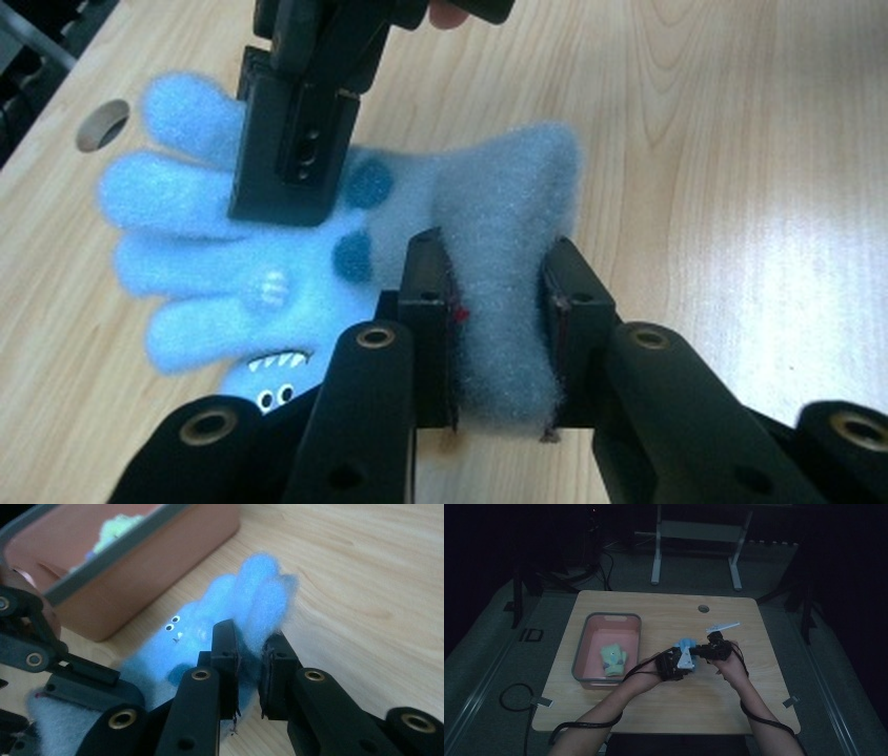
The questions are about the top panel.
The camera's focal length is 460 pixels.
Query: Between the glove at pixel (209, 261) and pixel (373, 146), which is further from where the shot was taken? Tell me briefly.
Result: It's pixel (373, 146).
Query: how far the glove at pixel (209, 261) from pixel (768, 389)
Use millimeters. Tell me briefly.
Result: That's roughly 187 mm.
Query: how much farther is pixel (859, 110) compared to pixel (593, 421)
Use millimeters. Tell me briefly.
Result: Looks like 112 mm.
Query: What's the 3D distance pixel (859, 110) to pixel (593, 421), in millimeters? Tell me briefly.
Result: About 206 mm.
